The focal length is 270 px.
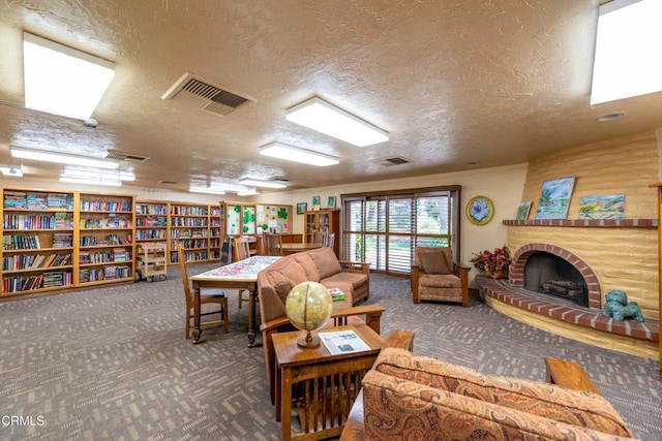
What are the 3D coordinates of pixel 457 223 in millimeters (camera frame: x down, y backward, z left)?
(63, -5422, -2562)

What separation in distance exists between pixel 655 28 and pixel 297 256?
3.31 m

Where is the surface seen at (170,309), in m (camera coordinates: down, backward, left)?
(1.34, -4.04, 2.42)

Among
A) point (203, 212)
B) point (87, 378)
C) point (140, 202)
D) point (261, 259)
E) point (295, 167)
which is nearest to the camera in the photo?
point (87, 378)

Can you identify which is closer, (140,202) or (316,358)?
(316,358)

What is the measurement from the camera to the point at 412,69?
5.73 feet

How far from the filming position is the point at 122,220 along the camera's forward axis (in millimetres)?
5848

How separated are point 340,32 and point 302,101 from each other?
0.85 meters

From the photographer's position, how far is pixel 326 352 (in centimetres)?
153

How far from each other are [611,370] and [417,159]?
3.24 meters

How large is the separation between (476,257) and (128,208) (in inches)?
292

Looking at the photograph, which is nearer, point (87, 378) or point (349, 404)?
point (349, 404)

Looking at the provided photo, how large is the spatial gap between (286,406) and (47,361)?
8.82 feet

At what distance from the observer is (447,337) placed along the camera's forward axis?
3066 mm

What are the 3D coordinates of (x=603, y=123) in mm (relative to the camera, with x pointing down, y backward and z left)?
(-979, -2701, -2745)

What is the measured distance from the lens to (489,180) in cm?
510

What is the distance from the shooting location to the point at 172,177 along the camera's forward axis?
20.1 feet

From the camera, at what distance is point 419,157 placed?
13.8 feet

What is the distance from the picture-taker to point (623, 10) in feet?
4.07

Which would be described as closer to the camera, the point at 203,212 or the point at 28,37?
the point at 28,37

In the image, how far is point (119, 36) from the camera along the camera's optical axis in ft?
4.67

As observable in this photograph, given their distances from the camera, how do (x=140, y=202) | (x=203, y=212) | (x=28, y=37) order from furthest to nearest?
(x=203, y=212) > (x=140, y=202) > (x=28, y=37)

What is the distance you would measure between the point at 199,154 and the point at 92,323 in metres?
2.64
